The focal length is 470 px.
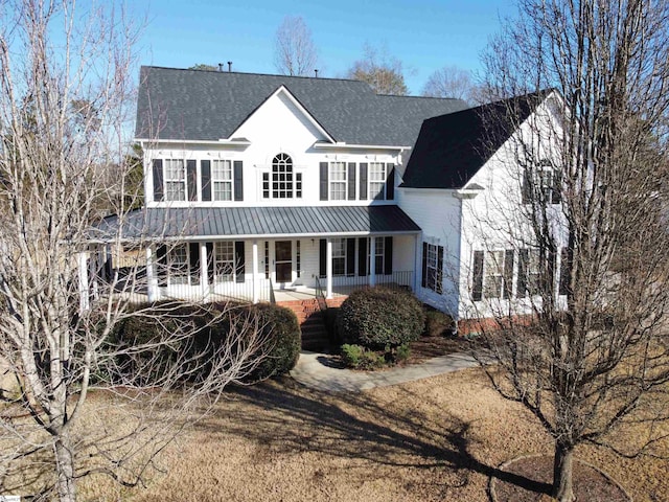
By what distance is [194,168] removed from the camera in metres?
18.6

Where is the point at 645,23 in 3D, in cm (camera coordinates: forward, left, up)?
(654, -434, 317)

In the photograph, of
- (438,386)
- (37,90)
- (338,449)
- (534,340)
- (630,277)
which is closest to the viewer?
(37,90)

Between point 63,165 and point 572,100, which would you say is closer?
point 63,165

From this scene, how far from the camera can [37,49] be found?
16.4ft

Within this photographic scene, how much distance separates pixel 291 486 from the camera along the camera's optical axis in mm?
8375

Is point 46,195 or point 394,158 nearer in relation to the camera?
point 46,195

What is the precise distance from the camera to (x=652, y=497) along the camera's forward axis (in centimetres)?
803

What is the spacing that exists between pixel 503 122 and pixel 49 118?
318 inches

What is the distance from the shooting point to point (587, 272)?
22.4 feet

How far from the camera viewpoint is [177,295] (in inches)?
711

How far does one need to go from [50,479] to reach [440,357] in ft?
35.7

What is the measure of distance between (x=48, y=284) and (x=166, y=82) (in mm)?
18187

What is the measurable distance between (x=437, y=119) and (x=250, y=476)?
685 inches

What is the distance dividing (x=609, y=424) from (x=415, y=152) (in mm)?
16208

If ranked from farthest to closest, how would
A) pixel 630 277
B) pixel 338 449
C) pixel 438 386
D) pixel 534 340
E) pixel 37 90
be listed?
pixel 438 386 > pixel 338 449 > pixel 534 340 > pixel 630 277 > pixel 37 90

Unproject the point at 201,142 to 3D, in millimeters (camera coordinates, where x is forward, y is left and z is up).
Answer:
(18141, 5158, 4187)

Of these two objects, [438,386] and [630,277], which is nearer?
[630,277]

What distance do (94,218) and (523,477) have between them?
8.46m

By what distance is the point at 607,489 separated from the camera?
8227mm

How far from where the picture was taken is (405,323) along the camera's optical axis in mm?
14844

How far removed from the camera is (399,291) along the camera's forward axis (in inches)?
647

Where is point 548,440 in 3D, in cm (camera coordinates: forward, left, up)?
(991, -452, -401)
